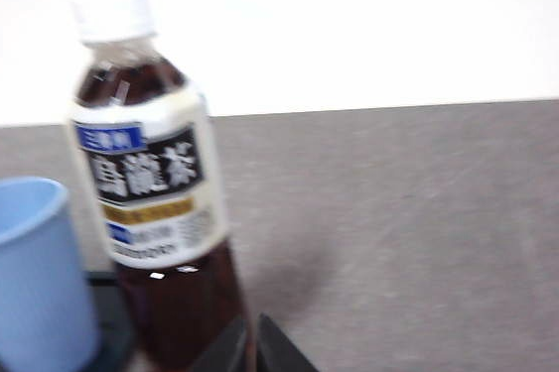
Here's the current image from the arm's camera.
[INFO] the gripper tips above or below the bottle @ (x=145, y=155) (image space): Below
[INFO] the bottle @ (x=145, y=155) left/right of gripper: Left
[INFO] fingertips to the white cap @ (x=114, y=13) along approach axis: 8.9 cm
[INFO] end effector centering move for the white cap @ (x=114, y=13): Left 5.3 cm / up 8.5 cm
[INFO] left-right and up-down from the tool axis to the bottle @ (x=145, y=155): Left 4.3 cm / up 3.2 cm
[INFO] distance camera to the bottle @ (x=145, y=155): 18.3 cm
